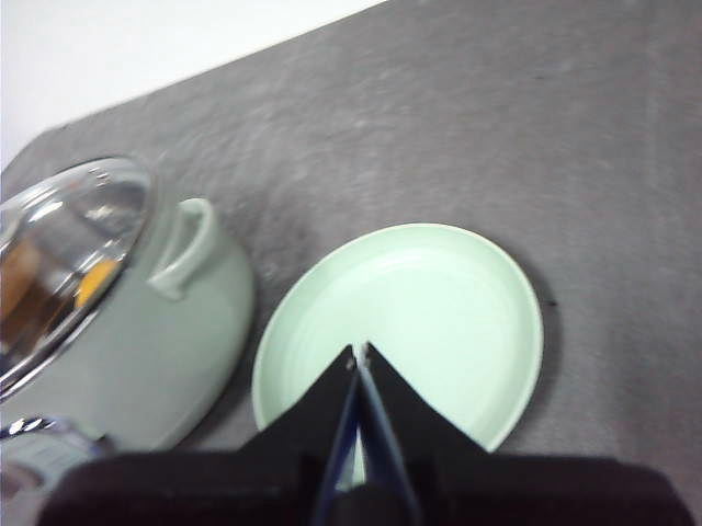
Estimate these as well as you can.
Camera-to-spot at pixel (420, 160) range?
18.4 inches
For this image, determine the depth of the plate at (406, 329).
13.9 inches
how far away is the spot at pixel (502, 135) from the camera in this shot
17.3 inches
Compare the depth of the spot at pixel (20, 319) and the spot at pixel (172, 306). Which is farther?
The spot at pixel (20, 319)
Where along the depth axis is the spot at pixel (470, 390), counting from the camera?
12.1 inches
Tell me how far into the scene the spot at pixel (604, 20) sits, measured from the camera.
18.7 inches
